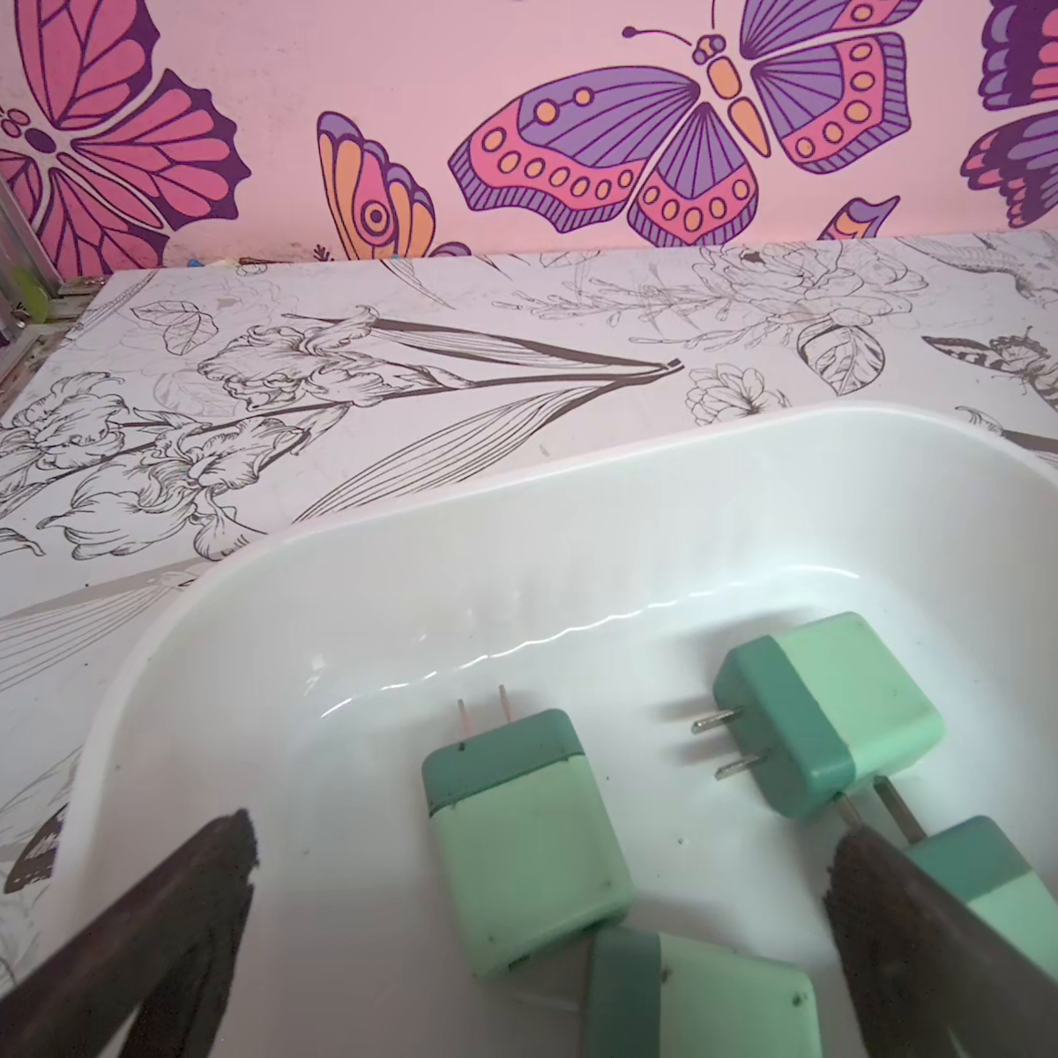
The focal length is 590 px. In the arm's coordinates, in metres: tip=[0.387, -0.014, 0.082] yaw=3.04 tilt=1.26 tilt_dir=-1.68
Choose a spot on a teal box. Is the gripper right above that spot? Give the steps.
Teal box: at (527, 843)
Spot straight below the gripper: (544, 934)
Gap right in the picture ~ -0.004 m
Gap up in the picture ~ 0.017 m
Picture right, in the arm's axes = (cos(yaw), sin(yaw)) = (cos(3.04), sin(3.04)) = (-0.995, 0.101)
Picture up, in the arm's axes = (-sin(yaw), cos(yaw)) = (-0.101, -0.995)
Move = gap right * picture right + gap up * picture up = -0.004 * (-0.995, 0.101) + 0.017 * (-0.101, -0.995) = (0.002, -0.017) m
Target = tip + move = (0.387, -0.014) + (0.002, -0.017) = (0.389, -0.031) m
Distance to move = sqrt(0.002**2 + (-0.017)**2) = 0.017 m
Lined up (within 0.02 m)? 0.017 < 0.02, so yes
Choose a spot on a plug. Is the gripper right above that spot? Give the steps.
Plug: at (680, 997)
Spot straight below the gripper: (544, 934)
Gap right in the picture ~ 0.028 m
Gap up in the picture ~ -0.011 m
Picture right, in the arm's axes = (cos(yaw), sin(yaw)) = (cos(3.04), sin(3.04)) = (-0.995, 0.101)
Picture up, in the arm's axes = (-sin(yaw), cos(yaw)) = (-0.101, -0.995)
Move = gap right * picture right + gap up * picture up = 0.028 * (-0.995, 0.101) + (-0.011) * (-0.101, -0.995) = (-0.027, 0.014) m
Target = tip + move = (0.387, -0.014) + (-0.027, 0.014) = (0.360, 0.000) m
Distance to move = sqrt((-0.027)**2 + 0.014**2) = 0.030 m
Lined up (within 0.02 m)? 0.030 >= 0.02, so no
